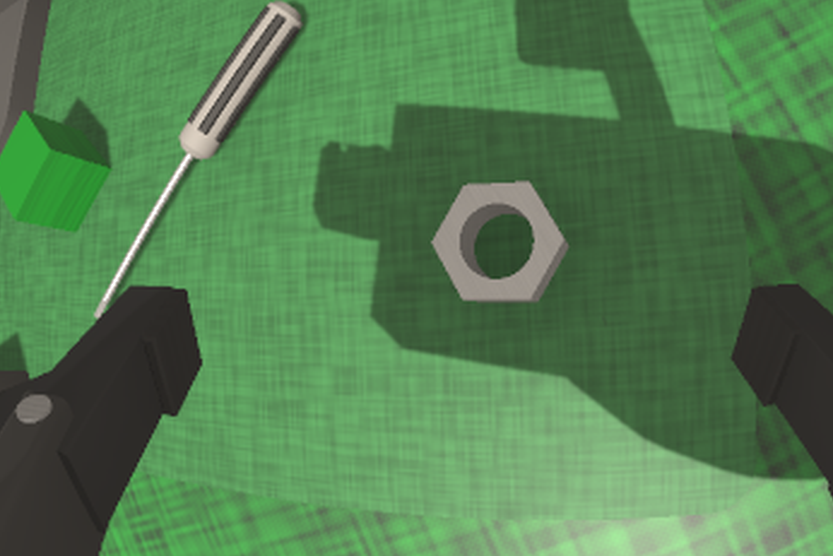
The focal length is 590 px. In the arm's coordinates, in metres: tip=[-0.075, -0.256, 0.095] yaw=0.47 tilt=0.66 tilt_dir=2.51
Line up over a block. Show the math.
Block: at (49, 174)
Spot straight below the gripper: (544, 325)
Error right in the image ≈ -0.192 m
Error up in the image ≈ 0.055 m
Image right, in the arm's axes = (cos(yaw), sin(yaw)) = (cos(0.47), sin(0.47)) = (0.892, 0.453)
Image up, in the arm's axes = (-sin(yaw), cos(yaw)) = (-0.453, 0.892)
Move = error right × image right + error up × image up = -0.192 × (0.892, 0.453) + 0.055 × (-0.453, 0.892) = (-0.196, -0.038) m
Goal = tip + move = (-0.075, -0.256) + (-0.196, -0.038) = (-0.271, -0.294) m
Distance to move = √((-0.196)² + (-0.038)²) = 0.200 m
Lined up already (within 0.02 m)? 0.200 ≥ 0.02, so no
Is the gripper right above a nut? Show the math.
Nut: at (465, 234)
Spot straight below the gripper: (544, 325)
Error right in the image ≈ -0.021 m
Error up in the image ≈ 0.027 m
Image right, in the arm's axes = (cos(yaw), sin(yaw)) = (cos(0.47), sin(0.47)) = (0.892, 0.453)
Image up, in the arm's axes = (-sin(yaw), cos(yaw)) = (-0.453, 0.892)
Move = error right × image right + error up × image up = -0.021 × (0.892, 0.453) + 0.027 × (-0.453, 0.892) = (-0.031, 0.015) m
Goal = tip + move = (-0.075, -0.256) + (-0.031, 0.015) = (-0.106, -0.241) m
Distance to move = √((-0.031)² + 0.015²) = 0.034 m
Lined up (within 0.02 m)? 0.034 ≥ 0.02, so no
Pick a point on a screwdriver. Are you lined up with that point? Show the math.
Screwdriver: at (225, 104)
Spot straight below the gripper: (544, 325)
Error right in the image ≈ -0.109 m
Error up in the image ≈ 0.077 m
Image right, in the arm's axes = (cos(yaw), sin(yaw)) = (cos(0.47), sin(0.47)) = (0.892, 0.453)
Image up, in the arm's axes = (-sin(yaw), cos(yaw)) = (-0.453, 0.892)
Move = error right × image right + error up × image up = -0.109 × (0.892, 0.453) + 0.077 × (-0.453, 0.892) = (-0.132, 0.019) m
Goal = tip + move = (-0.075, -0.256) + (-0.132, 0.019) = (-0.207, -0.237) m
Distance to move = √((-0.132)² + 0.019²) = 0.133 m
Lined up (within 0.02 m)? 0.133 ≥ 0.02, so no
